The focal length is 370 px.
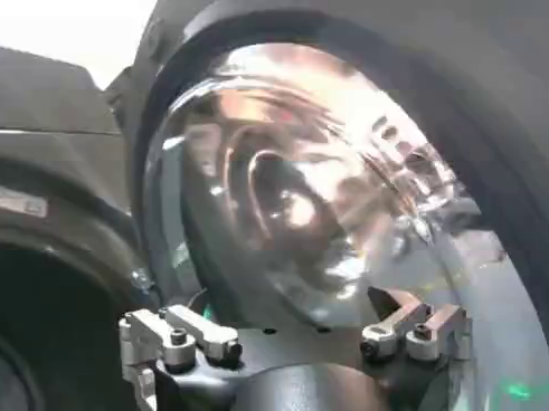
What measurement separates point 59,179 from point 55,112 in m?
0.118

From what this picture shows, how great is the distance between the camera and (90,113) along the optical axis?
0.567 meters

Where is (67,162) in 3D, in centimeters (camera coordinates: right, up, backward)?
(-27.7, 5.8, -49.3)

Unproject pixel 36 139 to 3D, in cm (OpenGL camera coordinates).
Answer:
(-30.6, 8.5, -47.2)

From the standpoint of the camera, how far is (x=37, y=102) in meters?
0.500

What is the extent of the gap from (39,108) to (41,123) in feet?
0.075

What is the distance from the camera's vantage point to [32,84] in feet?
1.661

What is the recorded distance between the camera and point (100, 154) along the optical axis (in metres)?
0.545

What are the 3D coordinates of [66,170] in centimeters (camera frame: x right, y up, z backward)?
(-27.4, 4.6, -48.5)

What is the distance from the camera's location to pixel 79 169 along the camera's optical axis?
1.655 feet

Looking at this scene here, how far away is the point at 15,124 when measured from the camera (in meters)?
0.461

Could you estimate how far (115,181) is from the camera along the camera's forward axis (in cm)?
53.9

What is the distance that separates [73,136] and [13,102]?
7.9 cm

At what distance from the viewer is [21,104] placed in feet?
1.576

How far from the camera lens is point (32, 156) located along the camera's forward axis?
456 millimetres
